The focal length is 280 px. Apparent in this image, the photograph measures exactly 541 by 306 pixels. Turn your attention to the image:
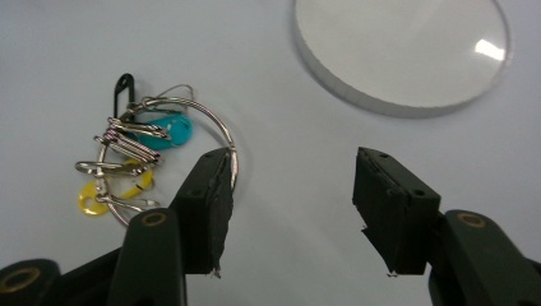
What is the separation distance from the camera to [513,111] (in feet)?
0.671

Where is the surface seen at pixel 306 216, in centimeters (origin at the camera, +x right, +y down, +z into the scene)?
(2.3, 3.9, 17.3)

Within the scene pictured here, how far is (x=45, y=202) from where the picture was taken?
17.1cm

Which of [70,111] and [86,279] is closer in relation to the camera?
[86,279]

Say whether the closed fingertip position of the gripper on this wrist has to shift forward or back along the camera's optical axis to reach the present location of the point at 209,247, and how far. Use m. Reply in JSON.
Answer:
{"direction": "back", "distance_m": 0.039}

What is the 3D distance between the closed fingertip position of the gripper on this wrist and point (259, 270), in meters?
0.079

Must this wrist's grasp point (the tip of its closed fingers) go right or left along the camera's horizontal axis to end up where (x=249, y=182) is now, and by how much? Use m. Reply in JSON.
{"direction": "left", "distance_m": 0.022}

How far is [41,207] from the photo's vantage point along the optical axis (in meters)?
0.170

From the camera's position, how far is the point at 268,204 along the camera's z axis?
0.174 metres

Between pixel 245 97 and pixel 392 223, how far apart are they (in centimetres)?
14.8

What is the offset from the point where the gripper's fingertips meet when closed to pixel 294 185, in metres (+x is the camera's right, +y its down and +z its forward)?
(0.007, 0.012, 0.067)

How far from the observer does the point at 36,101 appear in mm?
196

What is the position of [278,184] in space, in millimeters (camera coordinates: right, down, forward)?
(6, 20, 179)

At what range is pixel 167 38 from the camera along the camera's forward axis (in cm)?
21.9

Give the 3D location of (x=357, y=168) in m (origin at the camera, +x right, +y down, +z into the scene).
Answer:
(0.032, 0.005, 0.099)

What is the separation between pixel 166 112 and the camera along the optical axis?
19.0 cm

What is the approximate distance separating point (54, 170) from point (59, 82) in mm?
69

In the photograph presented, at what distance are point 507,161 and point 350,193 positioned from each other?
0.115 m

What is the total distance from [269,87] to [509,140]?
0.577 feet

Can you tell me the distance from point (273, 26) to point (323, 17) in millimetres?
40

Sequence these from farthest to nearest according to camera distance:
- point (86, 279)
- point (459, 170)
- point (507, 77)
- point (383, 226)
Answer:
point (507, 77) > point (459, 170) > point (383, 226) > point (86, 279)

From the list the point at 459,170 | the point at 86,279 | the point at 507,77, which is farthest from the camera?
the point at 507,77

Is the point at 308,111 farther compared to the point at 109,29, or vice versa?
the point at 109,29

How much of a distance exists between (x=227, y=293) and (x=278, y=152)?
0.091m

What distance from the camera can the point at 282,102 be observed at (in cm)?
20.1

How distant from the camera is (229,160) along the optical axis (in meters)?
0.097

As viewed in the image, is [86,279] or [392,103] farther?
[392,103]
